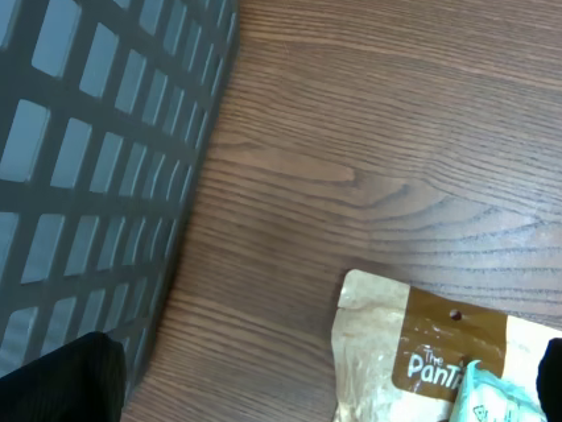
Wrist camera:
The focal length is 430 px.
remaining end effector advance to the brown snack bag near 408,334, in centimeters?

Around 13.7 centimeters.

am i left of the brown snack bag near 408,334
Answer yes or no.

Yes.

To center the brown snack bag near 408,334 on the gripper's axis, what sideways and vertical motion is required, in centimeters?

Right 5.3 centimeters, down 11.8 centimeters.

